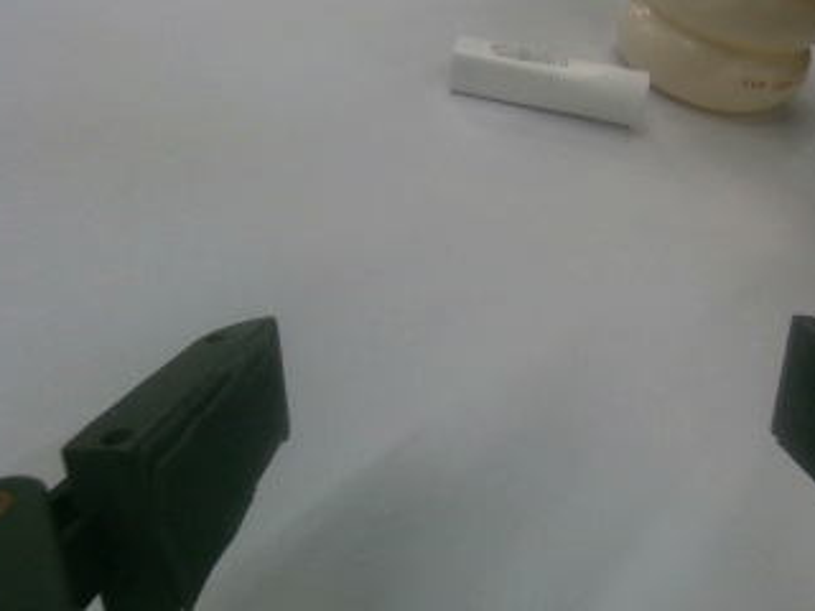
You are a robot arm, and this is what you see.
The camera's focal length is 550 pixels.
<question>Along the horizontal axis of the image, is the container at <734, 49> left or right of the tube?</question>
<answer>right</answer>
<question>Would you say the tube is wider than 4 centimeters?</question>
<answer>nope</answer>
